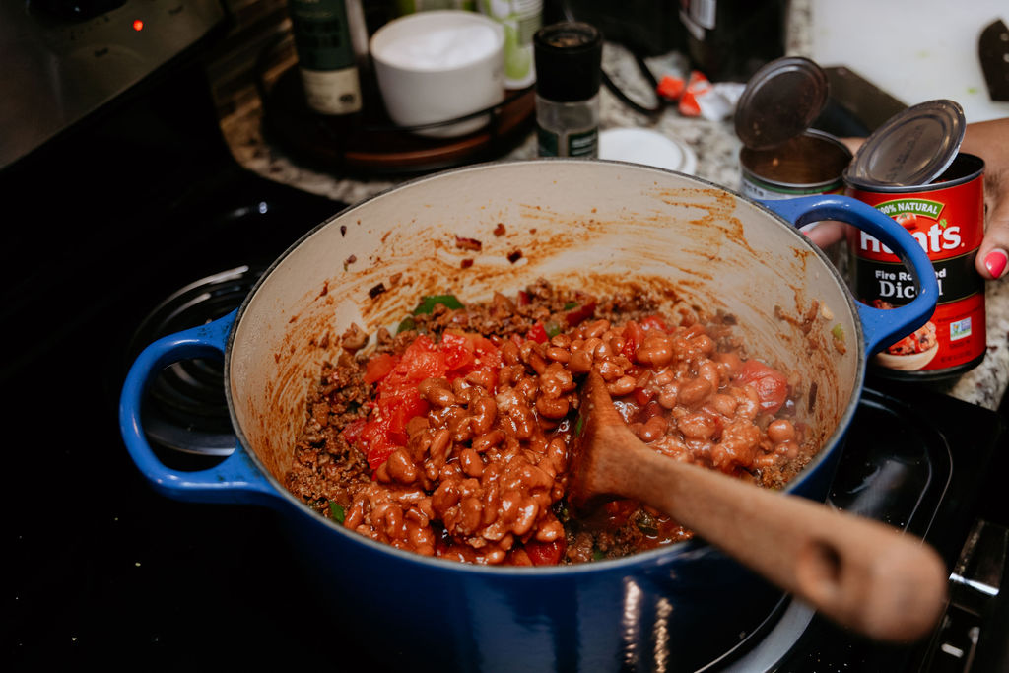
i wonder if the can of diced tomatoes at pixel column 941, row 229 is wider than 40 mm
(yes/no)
Yes.

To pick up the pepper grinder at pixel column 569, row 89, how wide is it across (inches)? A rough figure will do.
2 in.

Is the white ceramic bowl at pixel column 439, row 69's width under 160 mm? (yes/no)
Yes.

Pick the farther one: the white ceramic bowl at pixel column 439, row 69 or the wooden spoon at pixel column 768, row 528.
The white ceramic bowl.

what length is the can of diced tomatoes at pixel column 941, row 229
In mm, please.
159 mm.

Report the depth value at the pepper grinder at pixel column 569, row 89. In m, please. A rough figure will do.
0.70 m.

